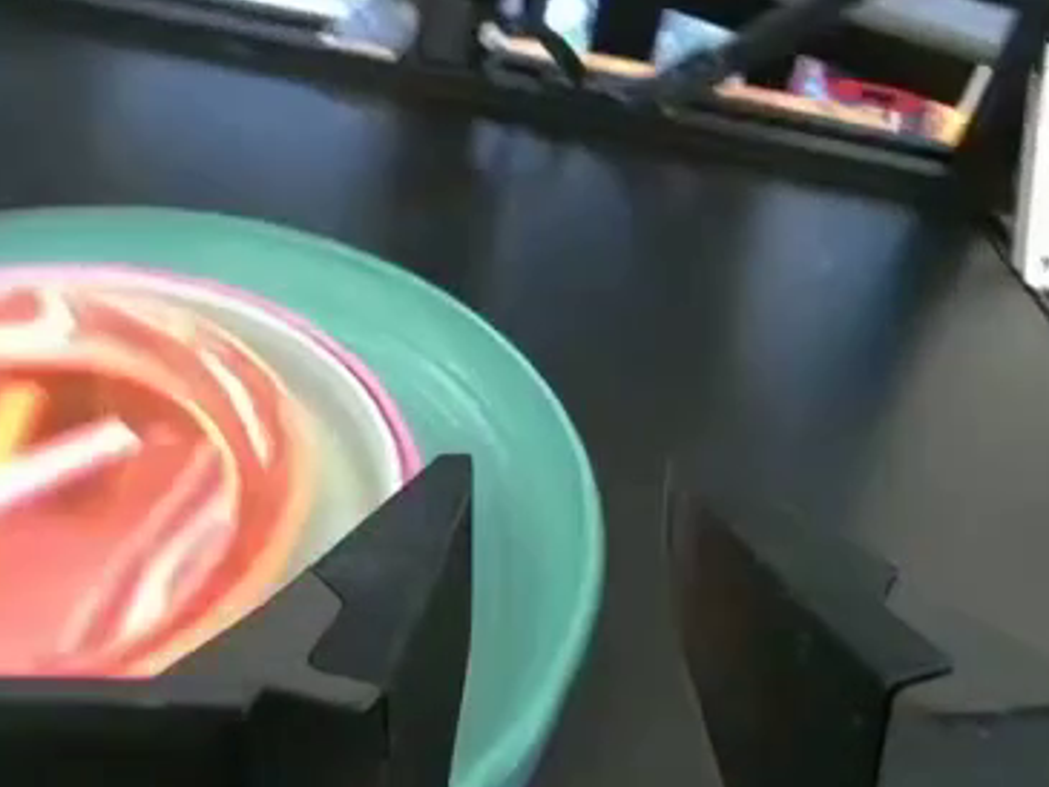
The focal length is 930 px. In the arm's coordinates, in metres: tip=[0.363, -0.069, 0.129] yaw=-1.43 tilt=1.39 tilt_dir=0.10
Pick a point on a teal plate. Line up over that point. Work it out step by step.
Teal plate: pixel (475, 400)
Spot straight below the gripper: below the picture
Error right in the picture ≈ 0.009 m
Error up in the picture ≈ 0.156 m
Picture right, in the arm's axes = (cos(yaw), sin(yaw)) = (cos(-1.43), sin(-1.43)) = (0.140, -0.990)
Picture up, in the arm's axes = (-sin(yaw), cos(yaw)) = (0.990, 0.140)
Move = error right × picture right + error up × picture up = 0.009 × (0.140, -0.990) + 0.156 × (0.990, 0.140) = (0.156, 0.013) m
Target = tip + move = (0.363, -0.069) + (0.156, 0.013) = (0.519, -0.056) m
Length of the move = √(0.156² + 0.013²) = 0.157 m
Lined up before the move (within 0.02 m)? 0.157 ≥ 0.02, so no
